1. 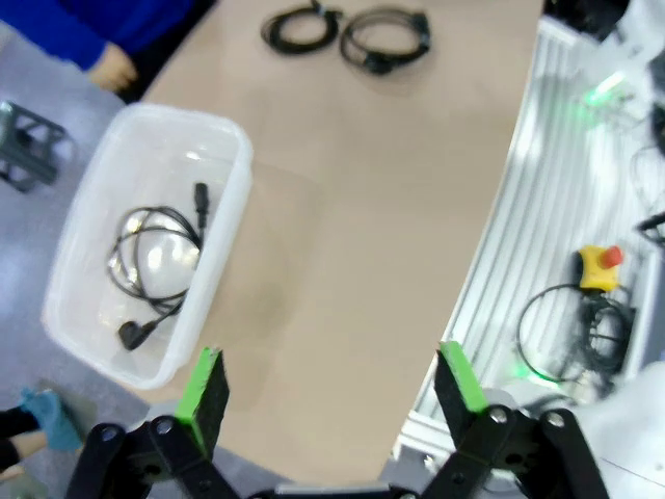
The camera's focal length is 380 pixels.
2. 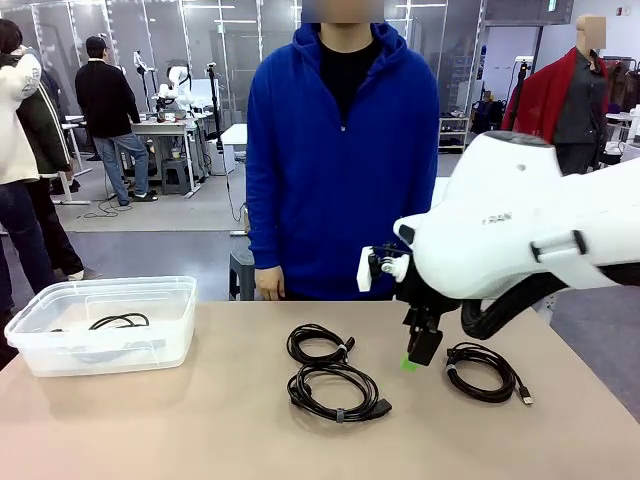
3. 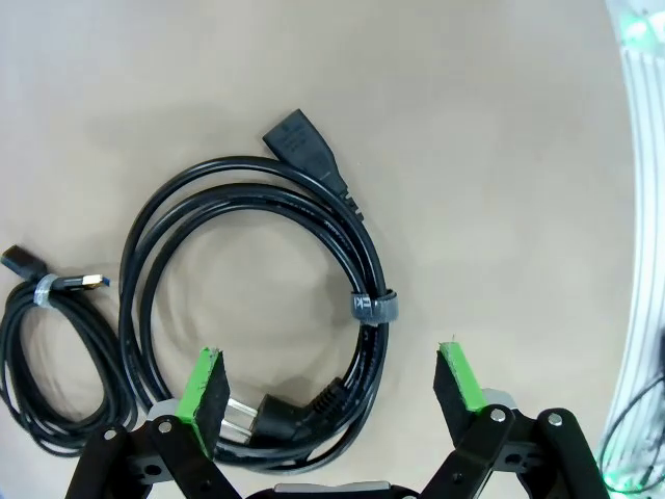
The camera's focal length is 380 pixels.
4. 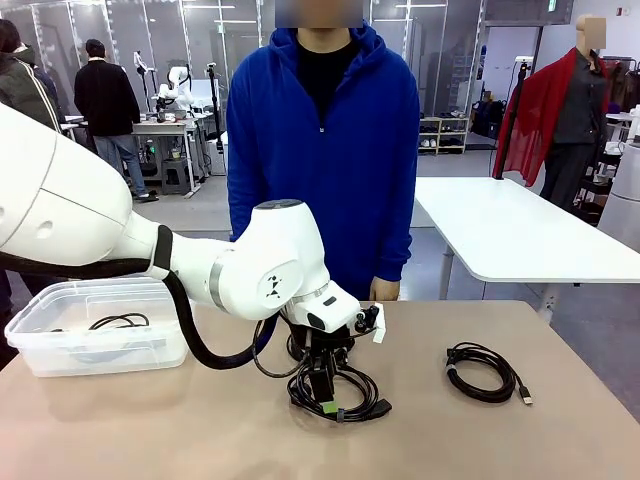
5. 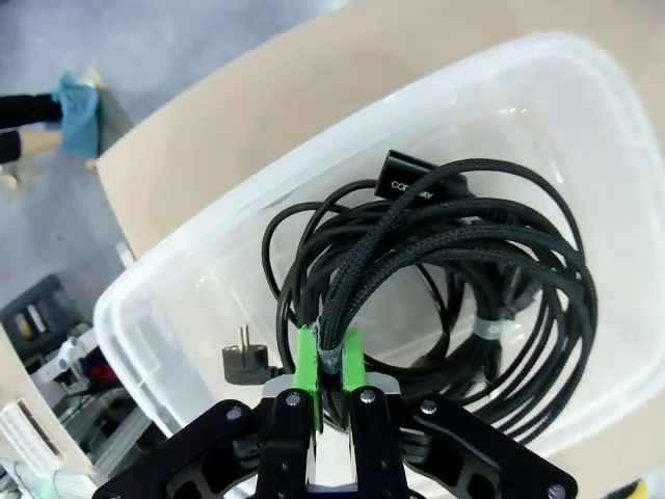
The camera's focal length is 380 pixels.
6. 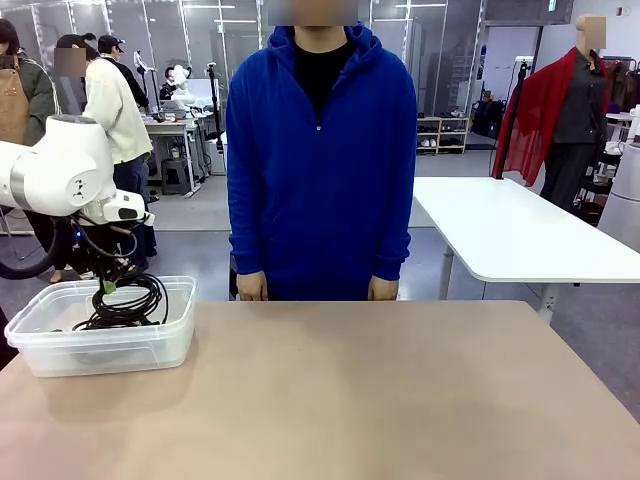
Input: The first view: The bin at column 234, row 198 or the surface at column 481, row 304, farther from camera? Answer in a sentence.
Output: Comparing how far the bin at column 234, row 198 and the surface at column 481, row 304 are from the camera, the farther is the surface at column 481, row 304.
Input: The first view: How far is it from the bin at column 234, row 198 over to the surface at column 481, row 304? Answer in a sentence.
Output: From the bin at column 234, row 198 to the surface at column 481, row 304 it is 46.4cm.
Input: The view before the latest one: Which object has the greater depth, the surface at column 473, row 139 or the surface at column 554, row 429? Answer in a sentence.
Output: Of the surface at column 473, row 139 and the surface at column 554, row 429, the one sitting further away is the surface at column 473, row 139.
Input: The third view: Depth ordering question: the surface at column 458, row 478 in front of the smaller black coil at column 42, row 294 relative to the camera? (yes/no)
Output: yes
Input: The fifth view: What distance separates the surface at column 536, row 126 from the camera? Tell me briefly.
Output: The depth of the surface at column 536, row 126 is 21.3cm.
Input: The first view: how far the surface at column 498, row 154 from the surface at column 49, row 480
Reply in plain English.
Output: Straight-line distance, the surface at column 498, row 154 to the surface at column 49, row 480: 229.3cm.
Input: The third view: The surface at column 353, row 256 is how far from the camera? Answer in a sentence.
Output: The range from the camera to the surface at column 353, row 256 is 17.6cm.
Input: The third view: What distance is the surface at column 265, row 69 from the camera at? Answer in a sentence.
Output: The distance from the camera to the surface at column 265, row 69 is 17.7cm.
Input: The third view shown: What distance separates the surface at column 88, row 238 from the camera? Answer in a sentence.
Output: From the lens, the surface at column 88, row 238 is about 19.0cm away.
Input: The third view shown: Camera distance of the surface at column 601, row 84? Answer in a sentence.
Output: From the lens, the surface at column 601, row 84 is about 17.7cm away.
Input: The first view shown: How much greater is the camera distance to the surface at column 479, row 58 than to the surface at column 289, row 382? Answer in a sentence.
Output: From the camera, the surface at column 479, row 58 is more distant than the surface at column 289, row 382 by 7.6cm.
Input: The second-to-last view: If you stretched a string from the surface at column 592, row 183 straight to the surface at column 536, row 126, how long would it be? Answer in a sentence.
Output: The direct distance between the surface at column 592, row 183 and the surface at column 536, row 126 works out to 5.5cm.
